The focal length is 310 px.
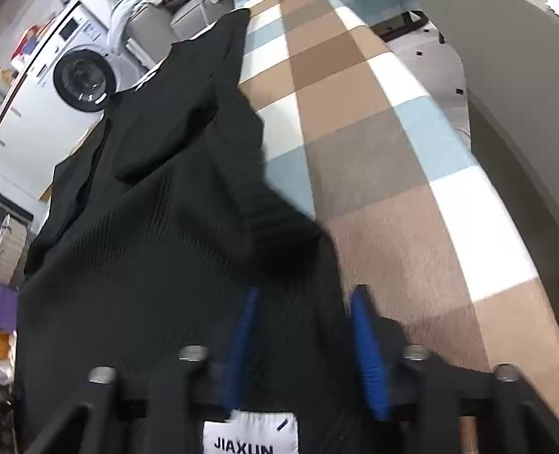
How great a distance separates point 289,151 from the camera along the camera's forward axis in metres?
0.213

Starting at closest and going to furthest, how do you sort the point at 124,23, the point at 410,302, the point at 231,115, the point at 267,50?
1. the point at 410,302
2. the point at 231,115
3. the point at 267,50
4. the point at 124,23

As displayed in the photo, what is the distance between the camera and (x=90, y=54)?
4.530ft

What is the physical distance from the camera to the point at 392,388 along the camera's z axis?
67mm

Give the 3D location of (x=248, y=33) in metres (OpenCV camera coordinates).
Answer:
(-0.047, -0.267, 0.366)

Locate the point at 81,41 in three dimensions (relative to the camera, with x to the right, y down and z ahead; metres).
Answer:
(-1.221, -1.095, 1.332)

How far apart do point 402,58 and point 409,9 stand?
8.07 inches

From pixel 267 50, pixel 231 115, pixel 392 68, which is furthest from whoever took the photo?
pixel 267 50

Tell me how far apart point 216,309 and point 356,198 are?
0.099 metres

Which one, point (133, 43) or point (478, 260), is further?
point (133, 43)

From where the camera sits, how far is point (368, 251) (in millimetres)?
152

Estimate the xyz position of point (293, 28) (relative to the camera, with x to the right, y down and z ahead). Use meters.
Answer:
(0.012, -0.232, 0.308)

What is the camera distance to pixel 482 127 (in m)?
0.271

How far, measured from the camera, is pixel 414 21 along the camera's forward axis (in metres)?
0.830

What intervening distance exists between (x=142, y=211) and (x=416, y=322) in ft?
0.709

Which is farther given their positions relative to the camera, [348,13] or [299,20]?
[299,20]

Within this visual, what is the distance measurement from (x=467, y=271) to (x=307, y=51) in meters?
0.247

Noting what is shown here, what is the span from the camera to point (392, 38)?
882 millimetres

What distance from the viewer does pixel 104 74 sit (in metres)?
1.510

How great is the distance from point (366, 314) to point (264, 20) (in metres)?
0.424

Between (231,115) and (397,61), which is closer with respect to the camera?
(397,61)

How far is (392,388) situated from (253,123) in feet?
0.685

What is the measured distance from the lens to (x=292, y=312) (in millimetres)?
137
